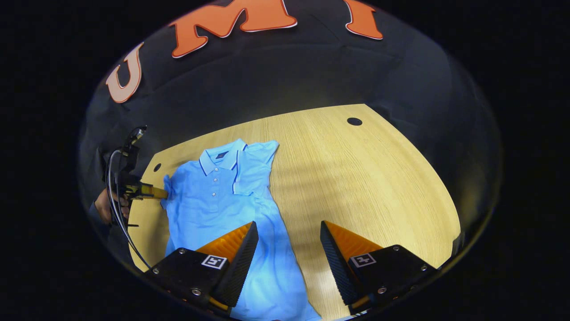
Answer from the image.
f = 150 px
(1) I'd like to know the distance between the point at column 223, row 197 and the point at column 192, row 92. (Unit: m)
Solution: 0.380
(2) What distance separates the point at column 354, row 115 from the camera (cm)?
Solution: 45.4
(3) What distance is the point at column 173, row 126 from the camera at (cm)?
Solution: 42.4
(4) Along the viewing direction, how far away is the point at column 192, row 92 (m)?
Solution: 0.329
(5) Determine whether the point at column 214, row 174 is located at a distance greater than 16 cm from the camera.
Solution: Yes.
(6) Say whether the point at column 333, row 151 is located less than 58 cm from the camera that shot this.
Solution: Yes.
